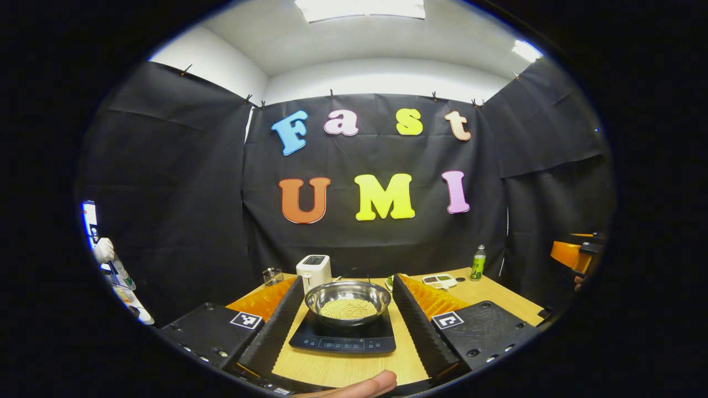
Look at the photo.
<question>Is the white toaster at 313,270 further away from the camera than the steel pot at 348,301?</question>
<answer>yes</answer>
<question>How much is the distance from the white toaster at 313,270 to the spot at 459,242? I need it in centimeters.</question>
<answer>89.4</answer>
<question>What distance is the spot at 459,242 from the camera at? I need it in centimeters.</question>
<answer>95.6</answer>
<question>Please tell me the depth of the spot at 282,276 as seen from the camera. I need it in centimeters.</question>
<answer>73.5</answer>
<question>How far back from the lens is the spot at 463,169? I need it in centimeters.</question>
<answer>98.8</answer>
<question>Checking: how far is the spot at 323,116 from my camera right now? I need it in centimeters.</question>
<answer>107.4</answer>
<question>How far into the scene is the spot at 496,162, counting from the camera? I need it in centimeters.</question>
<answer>95.9</answer>
